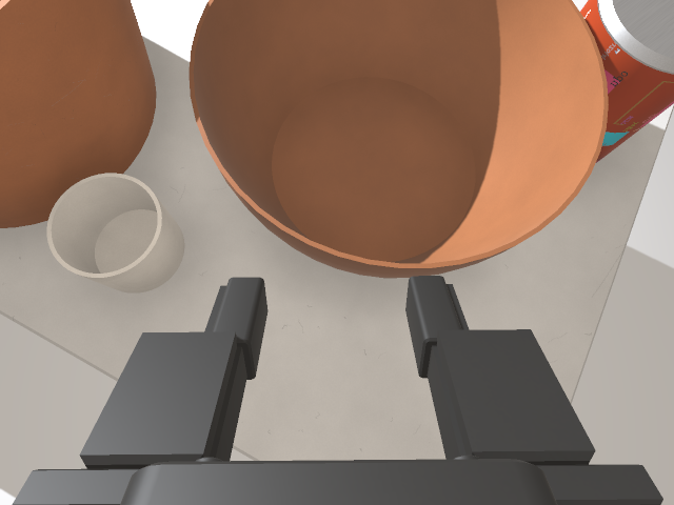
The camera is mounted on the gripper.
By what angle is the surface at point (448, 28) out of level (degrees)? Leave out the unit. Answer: 73
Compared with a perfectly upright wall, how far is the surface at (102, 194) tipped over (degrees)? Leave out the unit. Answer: 1
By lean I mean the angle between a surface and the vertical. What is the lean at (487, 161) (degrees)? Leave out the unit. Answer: 25
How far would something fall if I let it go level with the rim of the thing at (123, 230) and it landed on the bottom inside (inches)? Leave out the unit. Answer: 1.8
